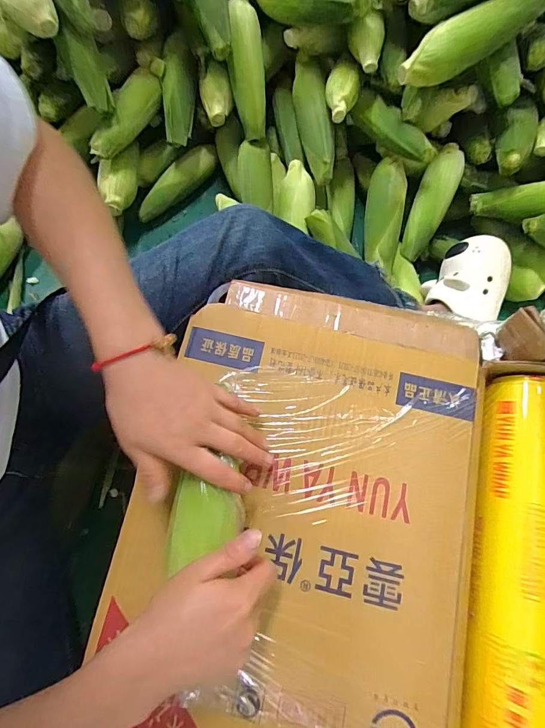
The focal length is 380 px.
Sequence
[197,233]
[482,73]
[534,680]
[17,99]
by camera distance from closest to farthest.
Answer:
[17,99], [534,680], [197,233], [482,73]

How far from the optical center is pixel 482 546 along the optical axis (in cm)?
40.2

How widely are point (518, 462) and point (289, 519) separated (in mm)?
246

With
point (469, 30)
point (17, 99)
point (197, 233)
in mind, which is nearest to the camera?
point (17, 99)

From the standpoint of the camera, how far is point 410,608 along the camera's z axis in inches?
14.05

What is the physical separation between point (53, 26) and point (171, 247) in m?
0.401

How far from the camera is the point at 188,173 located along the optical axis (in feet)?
2.589

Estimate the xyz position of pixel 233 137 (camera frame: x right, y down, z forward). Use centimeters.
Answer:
(-7.8, -44.9, 75.7)

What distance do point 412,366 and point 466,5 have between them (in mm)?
560

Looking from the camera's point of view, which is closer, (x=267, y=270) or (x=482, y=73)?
(x=267, y=270)

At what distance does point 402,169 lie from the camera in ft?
2.256

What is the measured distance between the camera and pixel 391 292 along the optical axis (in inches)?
23.94

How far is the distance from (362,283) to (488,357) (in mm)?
206

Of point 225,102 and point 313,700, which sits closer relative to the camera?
point 313,700

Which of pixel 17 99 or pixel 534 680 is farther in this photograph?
pixel 534 680

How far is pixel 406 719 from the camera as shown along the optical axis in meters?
0.335

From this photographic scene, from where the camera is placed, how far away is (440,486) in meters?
0.388

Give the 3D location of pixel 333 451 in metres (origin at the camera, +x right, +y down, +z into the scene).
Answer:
(0.063, 0.091, 0.396)

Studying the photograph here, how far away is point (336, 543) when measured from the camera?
37.3 centimetres

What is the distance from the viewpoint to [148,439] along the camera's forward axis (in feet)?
1.018

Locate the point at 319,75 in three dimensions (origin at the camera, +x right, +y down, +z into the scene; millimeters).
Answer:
(83, -509, 675)

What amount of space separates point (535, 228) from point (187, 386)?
65.5 cm

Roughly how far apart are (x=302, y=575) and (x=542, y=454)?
0.272m
